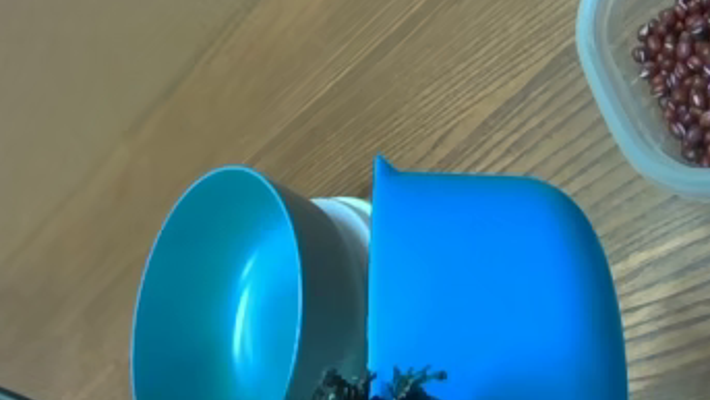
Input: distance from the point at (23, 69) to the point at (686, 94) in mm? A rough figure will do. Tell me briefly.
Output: Roughly 612 mm.
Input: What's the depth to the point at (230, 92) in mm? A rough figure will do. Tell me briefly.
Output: Around 611 mm.
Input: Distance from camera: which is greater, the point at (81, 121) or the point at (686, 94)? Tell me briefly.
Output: Farther: the point at (81, 121)
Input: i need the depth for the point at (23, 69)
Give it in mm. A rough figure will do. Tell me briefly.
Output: It's about 660 mm away.
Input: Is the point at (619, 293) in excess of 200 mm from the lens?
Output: Yes.
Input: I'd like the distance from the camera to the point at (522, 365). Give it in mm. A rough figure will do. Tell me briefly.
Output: Roughly 102 mm from the viewpoint.
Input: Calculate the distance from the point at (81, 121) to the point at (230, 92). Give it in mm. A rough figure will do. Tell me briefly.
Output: About 224 mm.
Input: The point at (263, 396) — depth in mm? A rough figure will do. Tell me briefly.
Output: It's 418 mm away.
